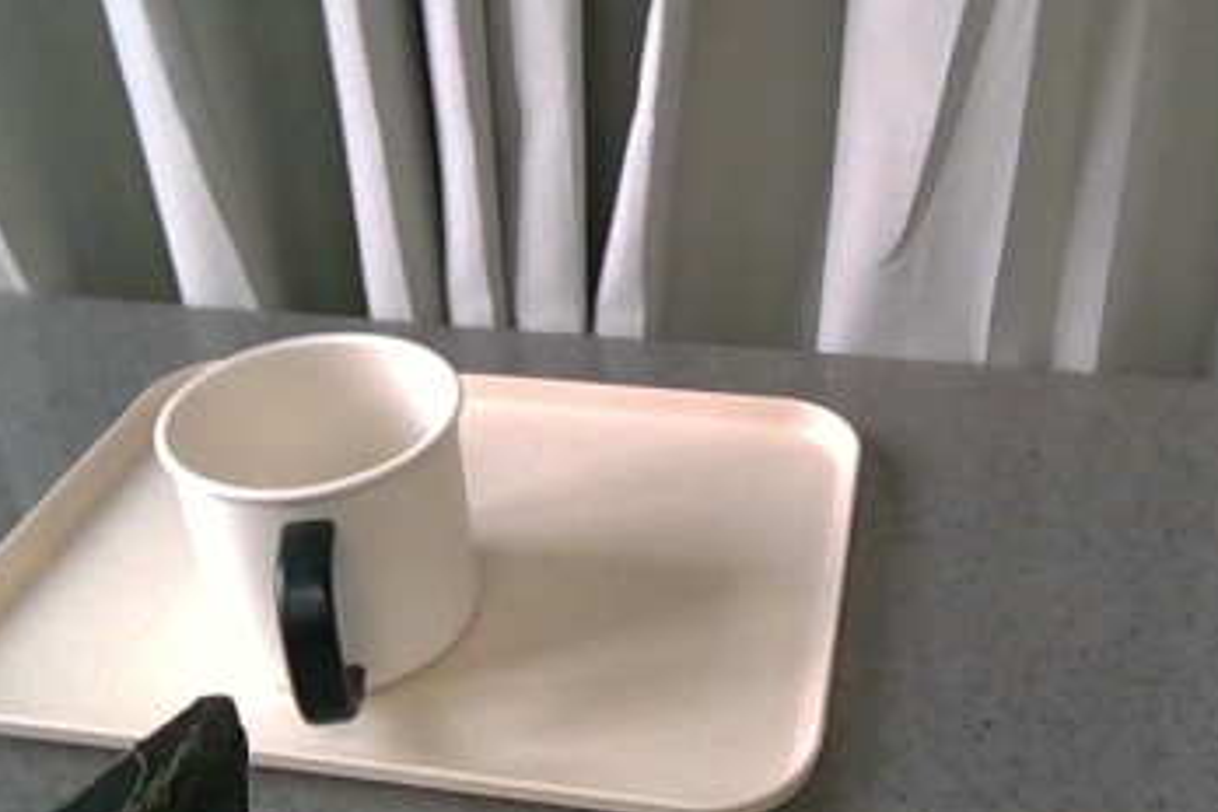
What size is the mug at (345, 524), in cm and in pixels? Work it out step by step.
Real size ~ 12.3 cm
Endpoints: (280, 339), (399, 676)
Size in pixels = sqrt((399 - 280)**2 + (676 - 339)**2) = 357 px
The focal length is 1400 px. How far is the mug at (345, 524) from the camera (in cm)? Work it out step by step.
Distance = focal length * real size / size in pixels = 1400 * 12.3 / 357 = 48.2 cm
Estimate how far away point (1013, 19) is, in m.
0.518
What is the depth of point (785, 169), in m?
0.619
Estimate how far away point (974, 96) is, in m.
0.545
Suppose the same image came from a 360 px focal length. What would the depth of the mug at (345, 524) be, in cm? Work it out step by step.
Distance = focal length * real size / size in pixels = 360 * 12.3 / 357 = 12.4 cm
